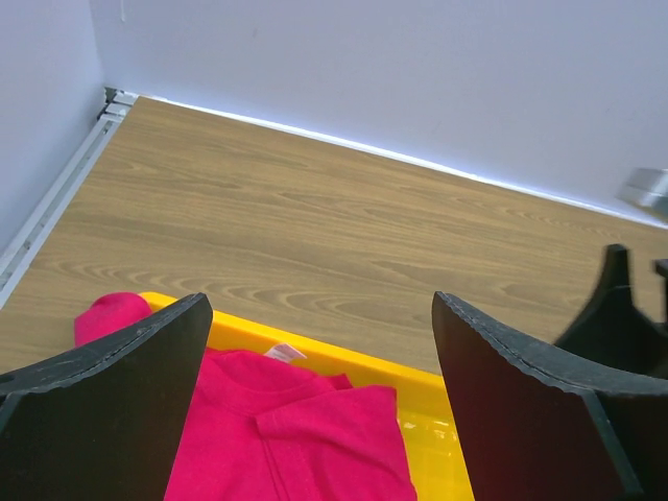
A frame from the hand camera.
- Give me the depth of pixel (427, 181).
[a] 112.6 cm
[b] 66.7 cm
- [b]
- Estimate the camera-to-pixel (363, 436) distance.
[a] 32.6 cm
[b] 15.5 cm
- [a]
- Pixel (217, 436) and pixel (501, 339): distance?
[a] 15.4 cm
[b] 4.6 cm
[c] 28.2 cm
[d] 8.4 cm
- [c]
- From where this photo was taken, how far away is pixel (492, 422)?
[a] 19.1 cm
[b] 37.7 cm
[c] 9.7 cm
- [c]
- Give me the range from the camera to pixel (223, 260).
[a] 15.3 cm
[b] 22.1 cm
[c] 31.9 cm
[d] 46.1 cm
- [d]
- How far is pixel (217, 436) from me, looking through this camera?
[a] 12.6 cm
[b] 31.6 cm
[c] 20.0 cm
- [b]
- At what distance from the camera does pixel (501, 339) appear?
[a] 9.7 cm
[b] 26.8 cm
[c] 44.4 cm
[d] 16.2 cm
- [a]
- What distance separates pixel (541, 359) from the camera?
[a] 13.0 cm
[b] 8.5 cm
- [b]
